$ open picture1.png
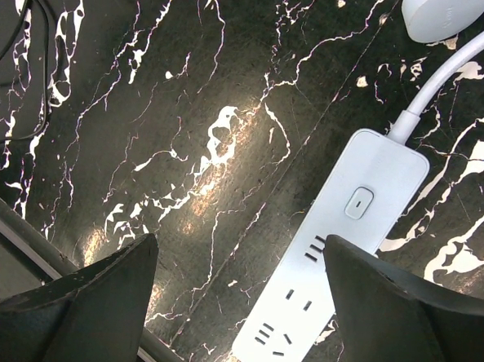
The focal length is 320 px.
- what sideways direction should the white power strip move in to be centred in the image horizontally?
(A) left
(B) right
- (A)
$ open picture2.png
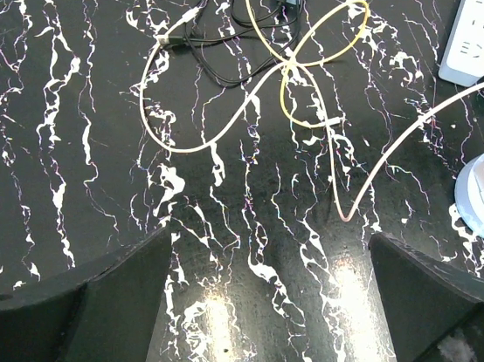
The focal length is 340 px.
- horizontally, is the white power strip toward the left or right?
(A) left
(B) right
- (B)
